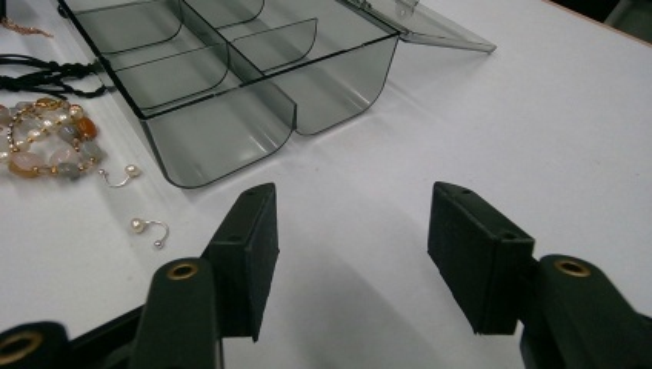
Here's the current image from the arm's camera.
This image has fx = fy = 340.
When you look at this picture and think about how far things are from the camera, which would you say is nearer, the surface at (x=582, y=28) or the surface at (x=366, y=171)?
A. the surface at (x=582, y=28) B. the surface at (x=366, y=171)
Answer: B.
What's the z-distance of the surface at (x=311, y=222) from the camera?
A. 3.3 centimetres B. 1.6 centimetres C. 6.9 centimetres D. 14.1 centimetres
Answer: D.
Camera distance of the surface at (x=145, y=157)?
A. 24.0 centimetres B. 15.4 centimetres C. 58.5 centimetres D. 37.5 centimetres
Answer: B.
